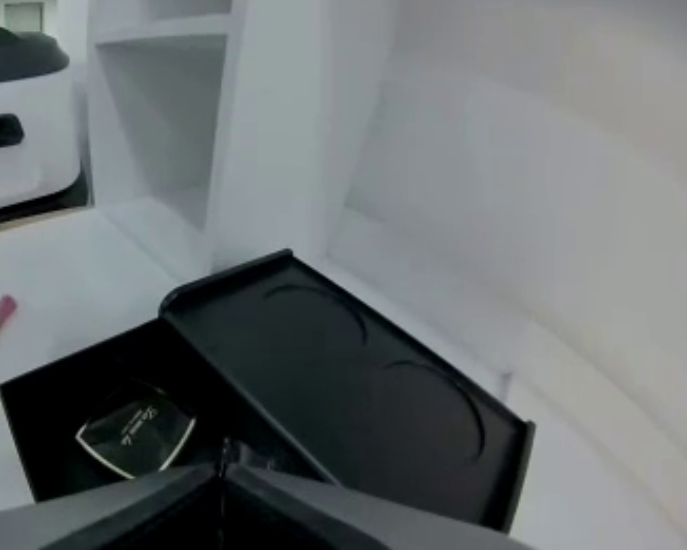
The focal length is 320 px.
Prompt: What's the depth of the point at [133, 433] in this frame in m?
Response: 0.149 m

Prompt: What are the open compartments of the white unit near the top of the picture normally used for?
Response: Storing or displaying things

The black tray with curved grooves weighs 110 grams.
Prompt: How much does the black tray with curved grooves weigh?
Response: 110 grams

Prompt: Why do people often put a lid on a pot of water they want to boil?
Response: A lid traps heat, so the water boils faster.

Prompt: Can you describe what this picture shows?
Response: A robot gripper's view of a white surface holding black tray-like items, with white shelving behind and a white and dark appliance-like object at the upper left.

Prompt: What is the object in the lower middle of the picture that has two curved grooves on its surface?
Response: It is a black rectangular tray with raised edges.

